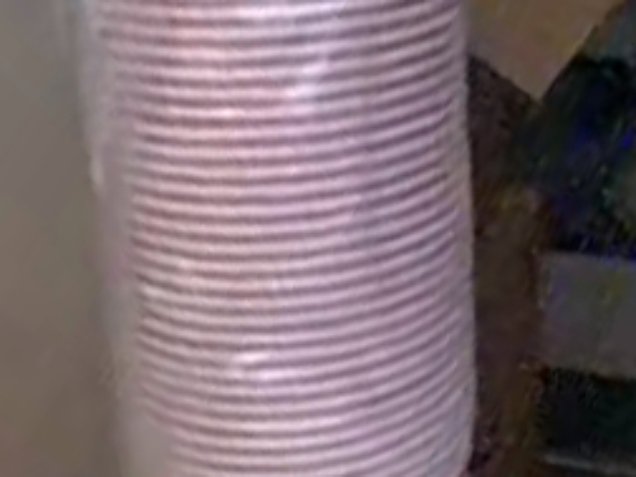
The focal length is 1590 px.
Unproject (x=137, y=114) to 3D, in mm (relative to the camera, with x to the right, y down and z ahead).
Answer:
(-73, -50, 644)

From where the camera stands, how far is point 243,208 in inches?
26.00

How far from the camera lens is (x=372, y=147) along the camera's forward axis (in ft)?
2.145

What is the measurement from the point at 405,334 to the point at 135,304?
11.7cm

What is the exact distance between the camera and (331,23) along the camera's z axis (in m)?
0.631

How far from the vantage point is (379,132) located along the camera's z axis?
2.146 feet

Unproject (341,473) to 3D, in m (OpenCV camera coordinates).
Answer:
(0.011, 0.104, 0.701)

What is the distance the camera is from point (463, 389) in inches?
28.27

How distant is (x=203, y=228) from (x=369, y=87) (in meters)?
0.091

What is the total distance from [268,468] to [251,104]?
0.166 metres

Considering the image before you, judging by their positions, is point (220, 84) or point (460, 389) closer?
point (220, 84)

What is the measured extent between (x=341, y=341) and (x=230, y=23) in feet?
0.488

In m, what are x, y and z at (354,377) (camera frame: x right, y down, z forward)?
(0.016, 0.060, 0.690)

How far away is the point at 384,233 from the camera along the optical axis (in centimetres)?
66.7

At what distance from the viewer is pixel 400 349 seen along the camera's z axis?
68.8cm

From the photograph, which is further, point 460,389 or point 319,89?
point 460,389

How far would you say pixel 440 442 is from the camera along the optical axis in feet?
2.341

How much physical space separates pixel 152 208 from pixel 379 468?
15.6 cm

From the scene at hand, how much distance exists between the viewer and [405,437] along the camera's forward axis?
0.705 m

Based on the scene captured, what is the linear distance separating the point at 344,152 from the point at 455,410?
140mm
